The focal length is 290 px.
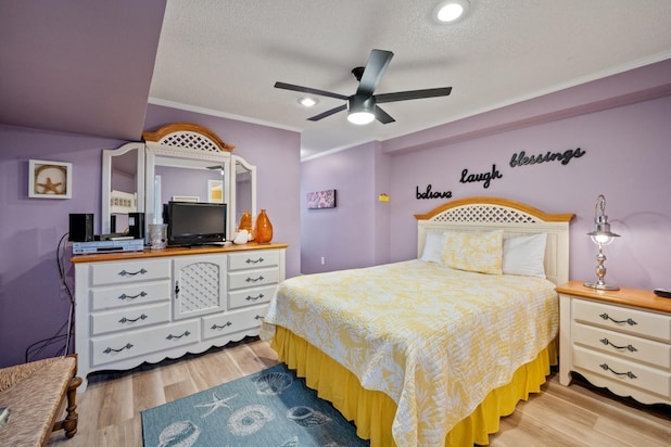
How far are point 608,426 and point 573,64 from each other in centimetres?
249

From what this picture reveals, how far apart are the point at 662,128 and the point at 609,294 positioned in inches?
53.9

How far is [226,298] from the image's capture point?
107 inches

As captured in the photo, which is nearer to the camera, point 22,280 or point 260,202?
point 22,280

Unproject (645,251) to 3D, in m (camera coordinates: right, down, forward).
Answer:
(2.47, 0.22, 2.24)

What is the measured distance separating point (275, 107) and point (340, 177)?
2.00 metres

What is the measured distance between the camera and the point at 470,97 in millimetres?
2751

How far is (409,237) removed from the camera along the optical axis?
13.4ft

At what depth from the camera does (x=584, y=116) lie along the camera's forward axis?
2537mm

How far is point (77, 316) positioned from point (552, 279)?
12.9 feet

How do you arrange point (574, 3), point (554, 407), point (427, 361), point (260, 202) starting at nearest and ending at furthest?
point (427, 361) < point (574, 3) < point (554, 407) < point (260, 202)

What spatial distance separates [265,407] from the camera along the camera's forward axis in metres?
1.90

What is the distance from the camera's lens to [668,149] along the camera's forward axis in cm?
214

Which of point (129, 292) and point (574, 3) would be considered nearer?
point (574, 3)

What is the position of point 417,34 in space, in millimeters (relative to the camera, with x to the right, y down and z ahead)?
(517, -1193, 1785)

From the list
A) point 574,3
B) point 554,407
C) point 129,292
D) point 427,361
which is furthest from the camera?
point 129,292

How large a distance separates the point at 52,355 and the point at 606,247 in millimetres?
4822

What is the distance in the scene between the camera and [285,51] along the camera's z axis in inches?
78.5

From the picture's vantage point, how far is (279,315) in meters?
2.32

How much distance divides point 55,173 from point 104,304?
123 cm

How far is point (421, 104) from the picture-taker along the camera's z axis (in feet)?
9.72

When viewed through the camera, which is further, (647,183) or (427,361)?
(647,183)

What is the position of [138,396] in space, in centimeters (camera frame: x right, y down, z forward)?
(-140, 123, 204)
